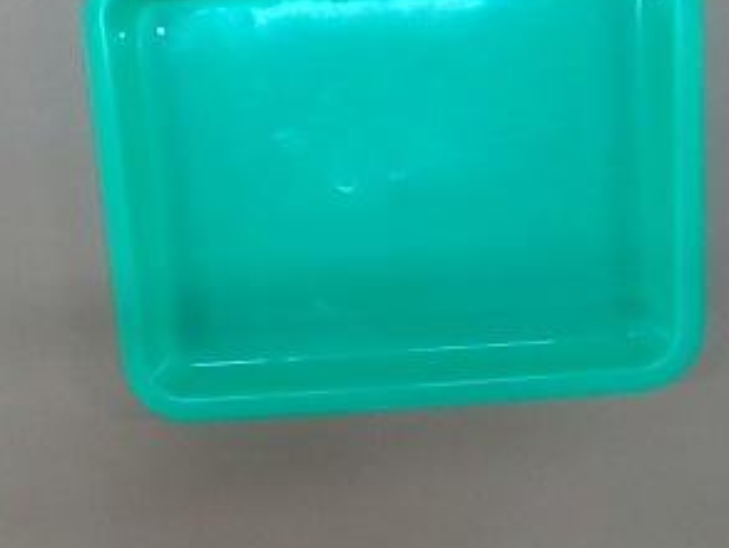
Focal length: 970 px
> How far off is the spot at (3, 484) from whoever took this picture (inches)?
23.9 inches
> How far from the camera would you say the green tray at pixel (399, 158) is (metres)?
0.558 metres
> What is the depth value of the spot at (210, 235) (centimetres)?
56.4 centimetres
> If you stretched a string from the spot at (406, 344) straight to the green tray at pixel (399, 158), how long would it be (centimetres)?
11.3 centimetres
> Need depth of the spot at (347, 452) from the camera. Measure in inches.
23.8 inches
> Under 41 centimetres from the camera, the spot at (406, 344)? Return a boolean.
False
